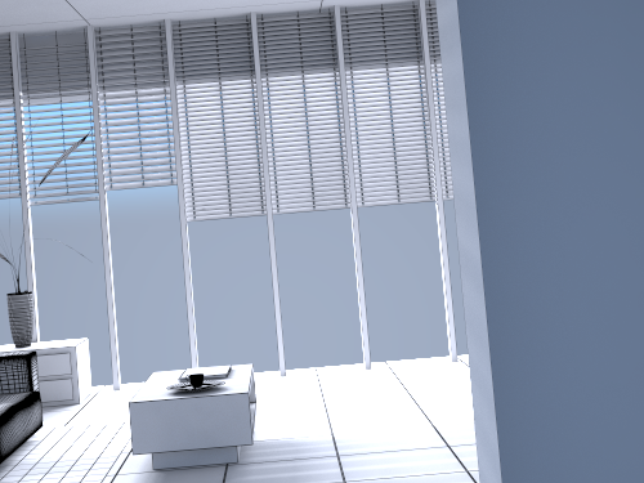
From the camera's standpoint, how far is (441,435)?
6.59m

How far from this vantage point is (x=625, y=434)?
3351mm

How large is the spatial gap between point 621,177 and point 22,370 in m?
5.18

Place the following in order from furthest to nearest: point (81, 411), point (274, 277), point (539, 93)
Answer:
point (274, 277) > point (81, 411) > point (539, 93)

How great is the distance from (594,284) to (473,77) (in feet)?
2.27

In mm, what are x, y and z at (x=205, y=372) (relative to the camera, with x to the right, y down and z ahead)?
(-708, 791, 6942)

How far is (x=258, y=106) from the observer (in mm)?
9456

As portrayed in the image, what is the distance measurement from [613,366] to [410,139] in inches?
252

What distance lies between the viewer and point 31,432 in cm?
715

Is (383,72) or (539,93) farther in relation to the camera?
(383,72)

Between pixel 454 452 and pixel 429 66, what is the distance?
167 inches

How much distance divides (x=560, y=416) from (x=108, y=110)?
22.5 feet

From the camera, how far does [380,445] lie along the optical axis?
6476 millimetres

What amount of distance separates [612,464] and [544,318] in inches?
18.0

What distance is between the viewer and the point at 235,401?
20.3ft

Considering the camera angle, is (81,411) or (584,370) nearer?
(584,370)

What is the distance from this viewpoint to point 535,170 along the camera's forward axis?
10.9 feet

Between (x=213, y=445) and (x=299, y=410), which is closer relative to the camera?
(x=213, y=445)

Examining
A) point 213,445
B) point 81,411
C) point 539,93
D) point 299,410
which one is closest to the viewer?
point 539,93

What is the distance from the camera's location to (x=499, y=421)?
3.34 meters

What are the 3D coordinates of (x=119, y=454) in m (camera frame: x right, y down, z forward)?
(-1.20, 1.25, 6.78)

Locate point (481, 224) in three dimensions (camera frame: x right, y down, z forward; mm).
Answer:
(461, -51, 3322)

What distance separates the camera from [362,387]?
861cm
